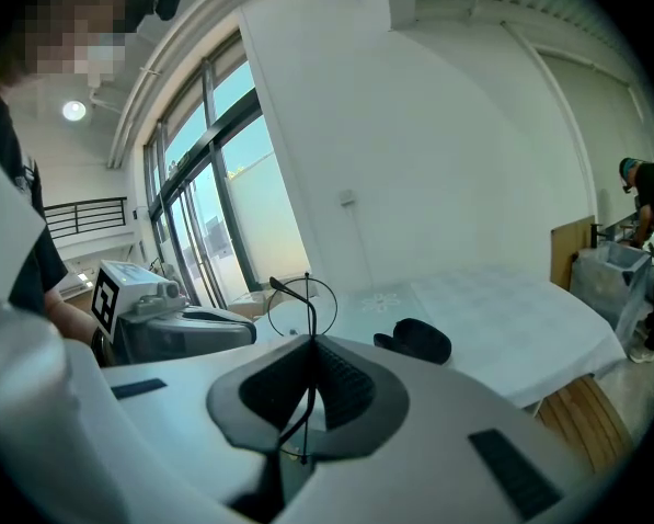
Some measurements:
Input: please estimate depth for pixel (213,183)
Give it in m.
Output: 1.72 meters
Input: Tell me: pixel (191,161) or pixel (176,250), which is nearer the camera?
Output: pixel (191,161)
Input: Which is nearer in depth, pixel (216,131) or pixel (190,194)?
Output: pixel (216,131)
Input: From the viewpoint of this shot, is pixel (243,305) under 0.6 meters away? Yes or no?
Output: no
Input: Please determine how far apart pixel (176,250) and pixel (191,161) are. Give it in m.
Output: 1.58 meters
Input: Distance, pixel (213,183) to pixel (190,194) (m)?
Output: 0.65 meters
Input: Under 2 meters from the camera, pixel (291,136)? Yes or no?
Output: yes
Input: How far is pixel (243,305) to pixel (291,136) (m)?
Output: 1.39 meters
